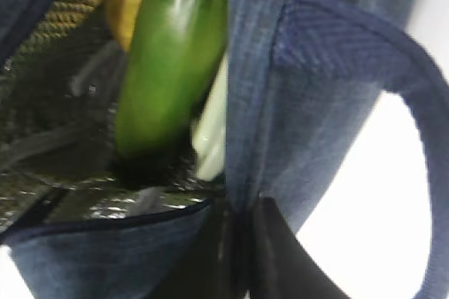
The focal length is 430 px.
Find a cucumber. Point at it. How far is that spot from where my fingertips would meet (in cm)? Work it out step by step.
Where the fingertips would meet: pixel (243, 229), depth ≈ 12.1 cm
Cucumber: pixel (177, 48), depth ≈ 16.7 cm
Forward = object depth - fingertip depth = 16.7 - 12.1 = 4.6 cm
Right of the fingertips ≈ -2.6 cm
Down from the fingertips ≈ -6.0 cm
Straight-line distance = √(forward² + right² + down²) = √(4.6² + (-2.6)² + (-6.0)²) = 8.0 cm
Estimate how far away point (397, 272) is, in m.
0.264
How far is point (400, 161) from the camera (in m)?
0.255
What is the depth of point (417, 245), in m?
0.258
